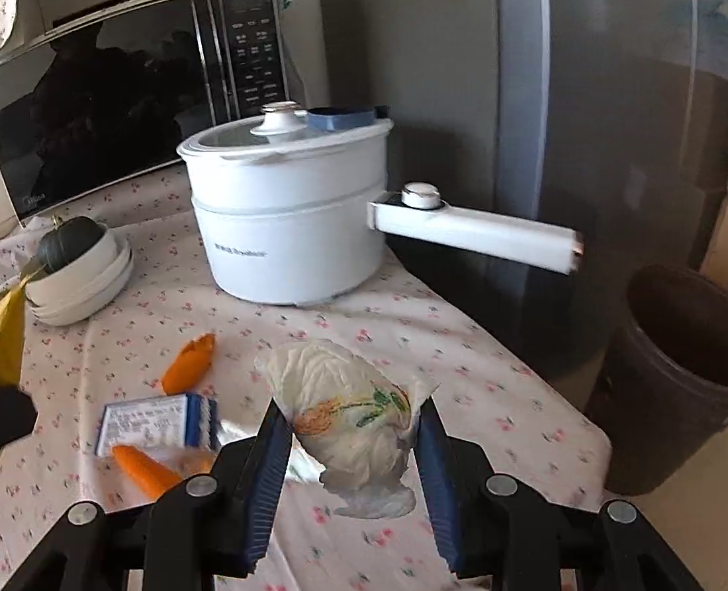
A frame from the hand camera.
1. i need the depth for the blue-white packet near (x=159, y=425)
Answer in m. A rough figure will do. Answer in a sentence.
From where the picture was taken, the blue-white packet near (x=159, y=425) is about 0.28 m away.
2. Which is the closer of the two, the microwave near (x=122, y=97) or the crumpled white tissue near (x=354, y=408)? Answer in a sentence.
Of the microwave near (x=122, y=97) and the crumpled white tissue near (x=354, y=408), nearest the camera position is the crumpled white tissue.
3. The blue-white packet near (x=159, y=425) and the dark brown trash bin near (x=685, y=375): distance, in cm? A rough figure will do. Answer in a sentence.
The straight-line distance between the blue-white packet near (x=159, y=425) and the dark brown trash bin near (x=685, y=375) is 51 cm.
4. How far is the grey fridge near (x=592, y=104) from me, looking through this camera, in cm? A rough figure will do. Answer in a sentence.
The range from the camera to the grey fridge near (x=592, y=104) is 37 cm.
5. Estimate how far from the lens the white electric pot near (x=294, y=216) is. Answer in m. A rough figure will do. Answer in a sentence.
Relative to the camera, the white electric pot near (x=294, y=216) sits at a depth of 0.37 m.
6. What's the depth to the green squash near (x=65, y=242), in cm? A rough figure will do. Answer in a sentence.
Looking through the camera, the green squash near (x=65, y=242) is about 42 cm away.
